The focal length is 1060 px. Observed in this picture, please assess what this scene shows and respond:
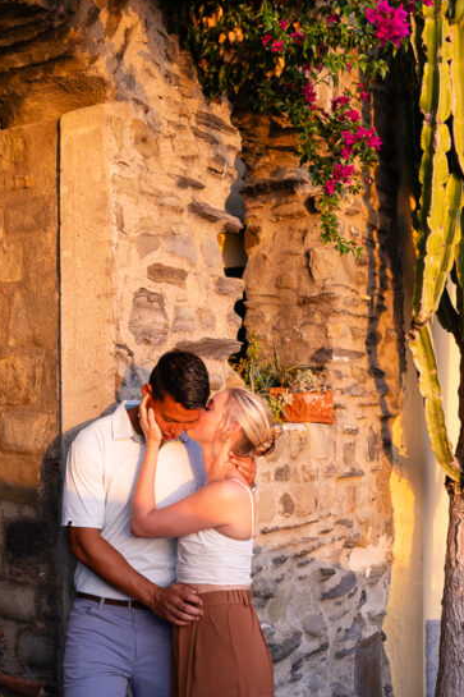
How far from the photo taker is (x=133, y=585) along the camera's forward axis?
10.6ft

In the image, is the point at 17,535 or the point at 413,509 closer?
the point at 17,535

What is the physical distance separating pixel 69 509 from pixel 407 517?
3497 millimetres

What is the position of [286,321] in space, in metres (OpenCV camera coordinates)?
(0.29, -0.14, 5.57)

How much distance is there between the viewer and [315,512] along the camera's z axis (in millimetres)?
4960

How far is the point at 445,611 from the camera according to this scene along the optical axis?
595 centimetres

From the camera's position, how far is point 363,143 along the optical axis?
16.1 feet

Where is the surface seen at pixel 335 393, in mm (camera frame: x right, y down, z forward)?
(532, 232, 5464)

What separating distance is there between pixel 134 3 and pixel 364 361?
2.60 meters

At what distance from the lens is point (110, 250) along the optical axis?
12.2 feet

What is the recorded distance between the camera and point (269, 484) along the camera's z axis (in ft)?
15.0

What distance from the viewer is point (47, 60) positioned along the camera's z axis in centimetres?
370

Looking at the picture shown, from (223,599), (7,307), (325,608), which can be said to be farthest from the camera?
(325,608)

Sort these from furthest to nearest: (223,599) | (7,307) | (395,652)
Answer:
(395,652) → (7,307) → (223,599)

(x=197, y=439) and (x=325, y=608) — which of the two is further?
(x=325, y=608)

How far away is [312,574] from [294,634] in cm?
35

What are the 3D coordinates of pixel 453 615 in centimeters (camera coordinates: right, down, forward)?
(124, 150, 591)

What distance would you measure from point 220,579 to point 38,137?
177 cm

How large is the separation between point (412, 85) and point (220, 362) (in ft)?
8.01

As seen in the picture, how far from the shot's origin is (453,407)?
6.93 m

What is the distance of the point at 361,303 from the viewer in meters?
5.78

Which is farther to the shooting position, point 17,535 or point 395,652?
point 395,652

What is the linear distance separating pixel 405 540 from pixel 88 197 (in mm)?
3438
